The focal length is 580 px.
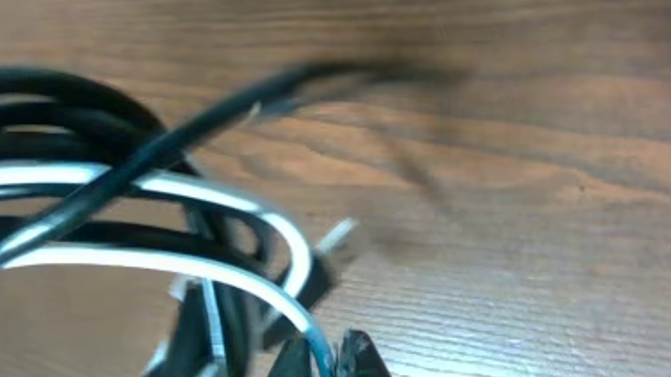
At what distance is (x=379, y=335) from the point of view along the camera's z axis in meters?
0.280

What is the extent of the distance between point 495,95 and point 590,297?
96mm

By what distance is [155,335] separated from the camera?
344mm

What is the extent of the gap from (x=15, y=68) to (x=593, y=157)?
395 mm

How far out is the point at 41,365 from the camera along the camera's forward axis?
15.26 inches

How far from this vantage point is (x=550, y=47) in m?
0.254

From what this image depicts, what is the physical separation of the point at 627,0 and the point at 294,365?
22.8 cm

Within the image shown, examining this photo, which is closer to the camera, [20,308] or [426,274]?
[426,274]

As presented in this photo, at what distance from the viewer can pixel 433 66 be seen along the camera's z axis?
27.7 centimetres

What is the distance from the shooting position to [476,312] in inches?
10.29

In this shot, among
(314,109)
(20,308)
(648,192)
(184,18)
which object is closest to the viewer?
(648,192)

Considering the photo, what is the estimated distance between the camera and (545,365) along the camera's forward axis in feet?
0.810

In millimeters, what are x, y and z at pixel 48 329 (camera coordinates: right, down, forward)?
(-196, 97, 386)

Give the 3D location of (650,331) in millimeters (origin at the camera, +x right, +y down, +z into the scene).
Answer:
(124, 56, 231)

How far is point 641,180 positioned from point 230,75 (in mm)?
215

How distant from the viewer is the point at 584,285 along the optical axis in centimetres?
24.2

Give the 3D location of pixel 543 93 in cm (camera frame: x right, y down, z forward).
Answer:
(9.0, -4.1, 25.4)

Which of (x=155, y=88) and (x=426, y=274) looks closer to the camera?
(x=426, y=274)

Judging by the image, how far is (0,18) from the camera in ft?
1.422

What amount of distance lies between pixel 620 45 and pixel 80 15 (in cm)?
33.5

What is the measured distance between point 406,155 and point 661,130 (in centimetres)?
10.7

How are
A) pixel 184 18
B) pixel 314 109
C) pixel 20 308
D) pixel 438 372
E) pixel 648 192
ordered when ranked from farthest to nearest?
pixel 20 308
pixel 184 18
pixel 314 109
pixel 438 372
pixel 648 192

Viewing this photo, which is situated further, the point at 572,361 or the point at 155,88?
the point at 155,88
